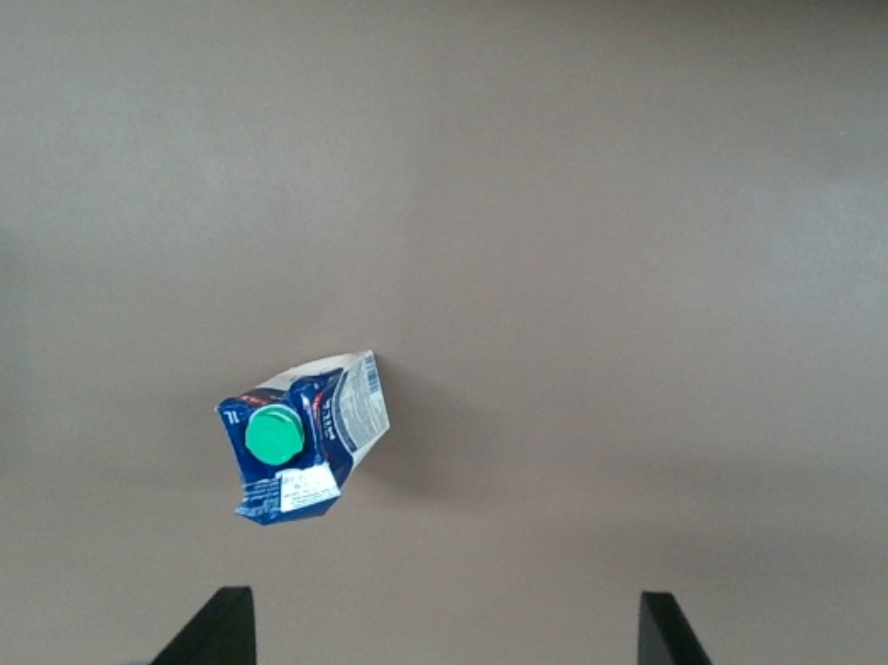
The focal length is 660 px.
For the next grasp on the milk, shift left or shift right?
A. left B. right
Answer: A. left
